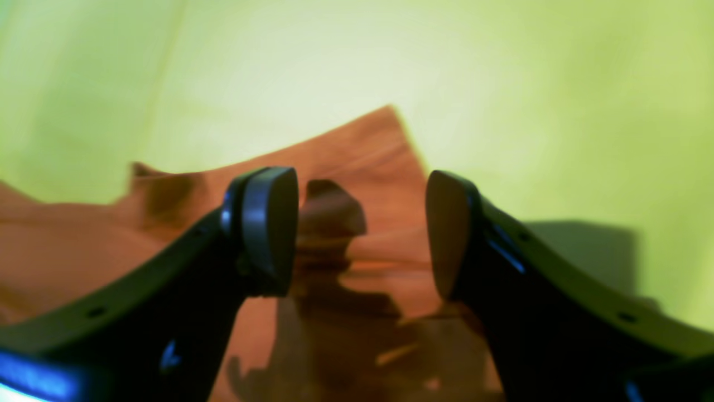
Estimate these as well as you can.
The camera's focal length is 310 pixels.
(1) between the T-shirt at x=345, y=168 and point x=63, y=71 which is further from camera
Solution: Point x=63, y=71, I'd say.
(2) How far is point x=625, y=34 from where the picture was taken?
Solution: Point x=625, y=34 sits about 11.3 centimeters away.
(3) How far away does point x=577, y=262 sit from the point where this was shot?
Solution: 11.4 centimeters.
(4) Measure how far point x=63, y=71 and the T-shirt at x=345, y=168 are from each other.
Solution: Estimated: 20.3 centimeters.
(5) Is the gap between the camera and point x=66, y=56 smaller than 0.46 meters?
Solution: Yes.
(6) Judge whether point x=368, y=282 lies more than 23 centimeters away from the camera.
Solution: No.
